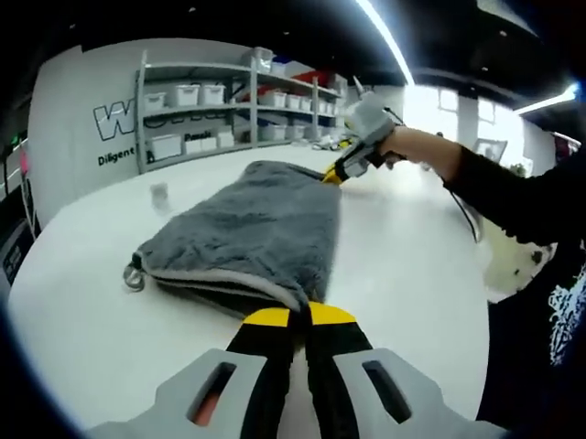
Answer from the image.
By my estimate, pixel [274, 63] is 8.0 feet from the camera.
In camera coordinates, pixel [235, 77] has a depth of 7.8 feet.
The distance from the camera to pixel [138, 165] is 6.5 feet.
Pixel [141, 272] lies at roughly 0.5 feet from the camera.
Comparing pixel [422, 191] and pixel [251, 369], the smaller distance from the camera belongs to pixel [251, 369].
The z-distance from the camera to pixel [180, 118] is 7.3 feet.
The direct distance between pixel [274, 63] and pixel [141, 272] works out to 11.5 feet.
